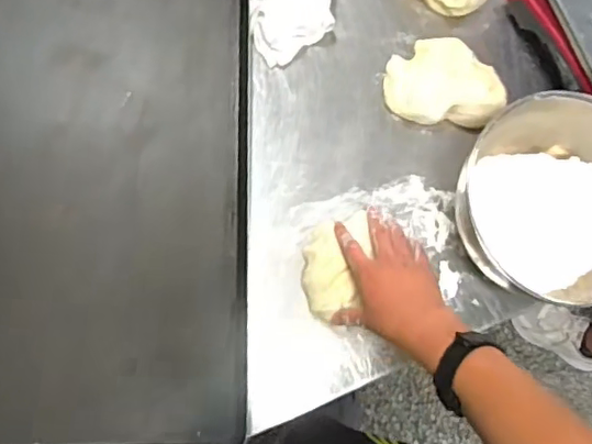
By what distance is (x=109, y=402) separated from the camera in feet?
2.22

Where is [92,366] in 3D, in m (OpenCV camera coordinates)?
(-0.224, 0.160, 0.687)

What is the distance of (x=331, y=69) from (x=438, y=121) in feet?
0.48

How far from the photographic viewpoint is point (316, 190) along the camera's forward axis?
2.413 ft

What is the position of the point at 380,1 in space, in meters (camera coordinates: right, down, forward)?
(0.107, -0.277, 0.805)

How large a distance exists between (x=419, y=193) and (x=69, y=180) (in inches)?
16.06

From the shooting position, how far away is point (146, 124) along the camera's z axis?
2.427 ft

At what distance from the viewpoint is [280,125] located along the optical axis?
2.479 ft

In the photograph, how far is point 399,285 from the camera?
610mm

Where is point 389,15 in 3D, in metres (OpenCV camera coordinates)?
(0.118, -0.257, 0.800)

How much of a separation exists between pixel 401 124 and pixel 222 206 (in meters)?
0.24

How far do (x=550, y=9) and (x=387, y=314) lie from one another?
0.41m

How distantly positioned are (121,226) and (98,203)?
0.04m

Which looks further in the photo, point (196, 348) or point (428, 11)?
point (428, 11)

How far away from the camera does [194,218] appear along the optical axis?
72.4 cm

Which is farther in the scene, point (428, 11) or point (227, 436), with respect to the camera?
point (428, 11)

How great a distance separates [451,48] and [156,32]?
358 millimetres

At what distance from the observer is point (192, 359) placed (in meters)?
0.69

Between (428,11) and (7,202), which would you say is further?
(428,11)

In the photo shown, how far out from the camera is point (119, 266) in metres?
0.71

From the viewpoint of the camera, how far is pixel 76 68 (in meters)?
0.74
